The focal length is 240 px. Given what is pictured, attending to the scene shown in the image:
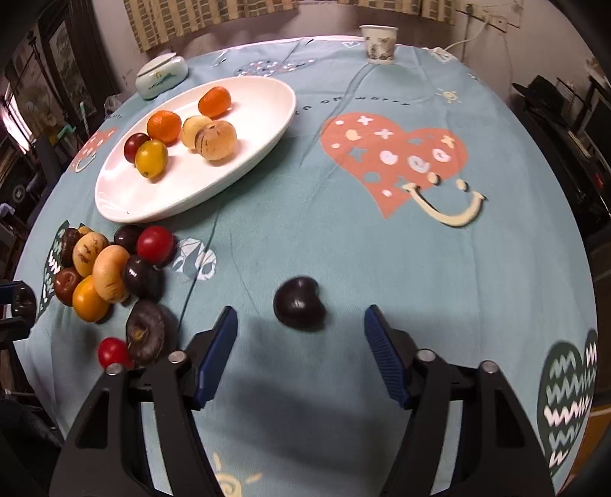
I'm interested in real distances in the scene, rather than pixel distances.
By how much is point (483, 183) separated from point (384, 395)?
0.201 metres

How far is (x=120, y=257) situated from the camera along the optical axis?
14.0 centimetres

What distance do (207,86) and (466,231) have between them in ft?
1.210

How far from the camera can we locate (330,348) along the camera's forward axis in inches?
5.03

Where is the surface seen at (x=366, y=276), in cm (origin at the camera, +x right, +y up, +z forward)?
(4.1, -1.7, 14.6)

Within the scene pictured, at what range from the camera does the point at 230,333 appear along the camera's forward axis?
105 mm

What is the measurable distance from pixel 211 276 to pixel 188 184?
3.90 inches

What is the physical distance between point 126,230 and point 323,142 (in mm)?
199

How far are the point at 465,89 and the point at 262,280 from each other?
42.4 centimetres

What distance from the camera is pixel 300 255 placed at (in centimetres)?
15.8

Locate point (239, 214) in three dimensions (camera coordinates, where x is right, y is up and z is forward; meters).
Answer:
(-0.049, 0.028, 0.179)

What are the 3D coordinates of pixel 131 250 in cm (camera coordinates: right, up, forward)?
(-14.6, 0.0, 16.2)

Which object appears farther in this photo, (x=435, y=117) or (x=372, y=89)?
(x=372, y=89)

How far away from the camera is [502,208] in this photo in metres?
0.153

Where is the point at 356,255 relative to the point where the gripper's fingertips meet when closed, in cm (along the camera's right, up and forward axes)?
(3.5, 3.3, 2.5)

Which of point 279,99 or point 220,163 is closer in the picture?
point 220,163

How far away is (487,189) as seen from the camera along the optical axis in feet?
0.538

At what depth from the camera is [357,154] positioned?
0.645 ft

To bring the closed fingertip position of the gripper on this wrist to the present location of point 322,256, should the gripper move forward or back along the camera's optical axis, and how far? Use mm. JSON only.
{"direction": "forward", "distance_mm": 27}

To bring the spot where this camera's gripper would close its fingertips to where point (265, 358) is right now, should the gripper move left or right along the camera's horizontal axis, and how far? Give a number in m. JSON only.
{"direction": "left", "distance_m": 0.023}

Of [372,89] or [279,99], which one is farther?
[372,89]

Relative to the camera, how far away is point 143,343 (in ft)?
0.380

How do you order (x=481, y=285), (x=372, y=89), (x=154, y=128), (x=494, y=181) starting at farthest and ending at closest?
(x=372, y=89)
(x=154, y=128)
(x=494, y=181)
(x=481, y=285)

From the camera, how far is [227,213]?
0.181m

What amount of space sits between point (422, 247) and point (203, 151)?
196 millimetres

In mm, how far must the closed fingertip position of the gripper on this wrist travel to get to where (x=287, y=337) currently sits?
19

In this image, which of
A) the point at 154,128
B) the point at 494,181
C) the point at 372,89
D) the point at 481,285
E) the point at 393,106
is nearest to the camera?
the point at 481,285
